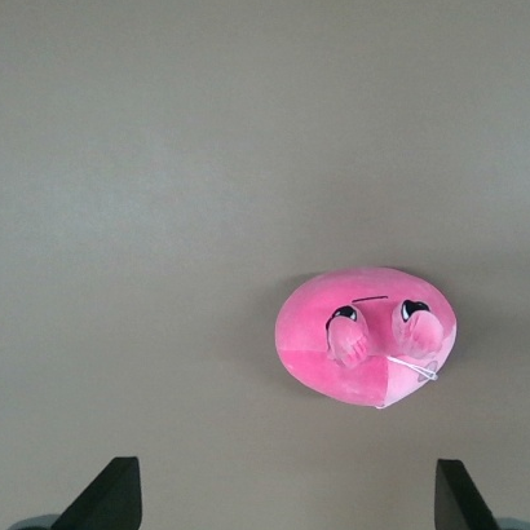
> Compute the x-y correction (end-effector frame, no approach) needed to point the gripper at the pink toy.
You'd go 0.049 meters to the right and 0.010 meters up.
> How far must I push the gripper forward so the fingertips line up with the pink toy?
About 0.264 meters along the axis.
